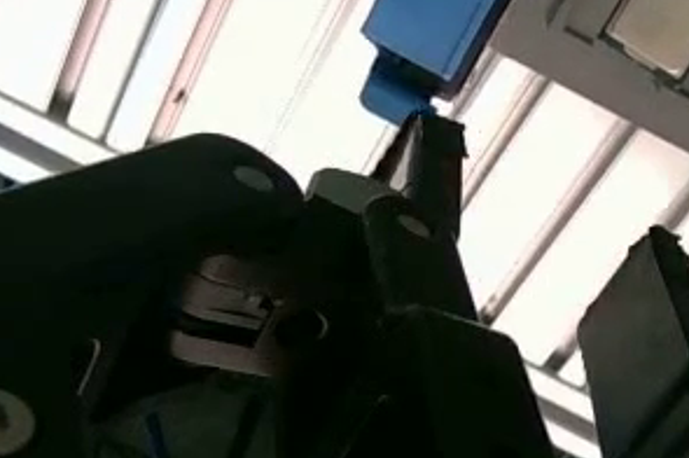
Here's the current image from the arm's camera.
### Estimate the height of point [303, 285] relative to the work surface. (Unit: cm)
25.5

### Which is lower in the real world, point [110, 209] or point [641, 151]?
point [641, 151]

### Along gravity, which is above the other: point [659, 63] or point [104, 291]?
point [104, 291]

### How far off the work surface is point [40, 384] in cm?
29.1

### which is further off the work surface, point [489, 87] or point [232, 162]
point [232, 162]

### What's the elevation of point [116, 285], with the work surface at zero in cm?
27.5

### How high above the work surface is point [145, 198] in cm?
26.1

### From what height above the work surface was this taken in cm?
34.7

